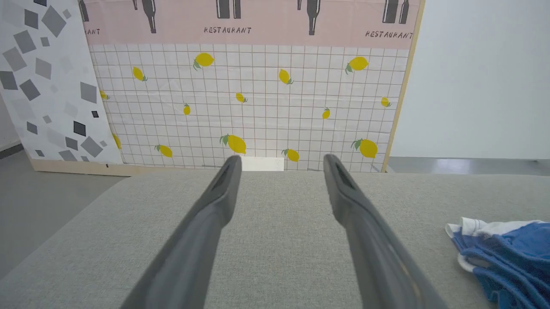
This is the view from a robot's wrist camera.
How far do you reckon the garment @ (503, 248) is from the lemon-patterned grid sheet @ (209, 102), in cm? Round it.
around 88cm

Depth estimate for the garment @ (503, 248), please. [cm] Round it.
around 21cm

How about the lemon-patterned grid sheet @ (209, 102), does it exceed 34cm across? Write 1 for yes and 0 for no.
1

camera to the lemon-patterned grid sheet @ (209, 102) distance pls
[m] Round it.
around 0.86m

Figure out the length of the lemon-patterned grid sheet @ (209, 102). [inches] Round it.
around 48in

